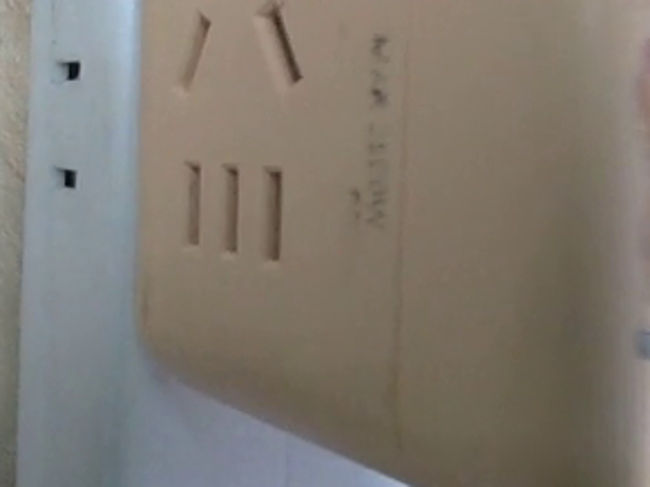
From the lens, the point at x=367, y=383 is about 7 centimetres away.
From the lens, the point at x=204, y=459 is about 11 centimetres away.
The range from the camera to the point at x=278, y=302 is 8 centimetres.
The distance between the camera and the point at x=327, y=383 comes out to 7 centimetres.
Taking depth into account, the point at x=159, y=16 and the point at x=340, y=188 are 4 centimetres apart.
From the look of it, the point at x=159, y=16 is 9 centimetres from the camera.
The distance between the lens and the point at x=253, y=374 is 8 centimetres.
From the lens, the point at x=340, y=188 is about 7 centimetres away.
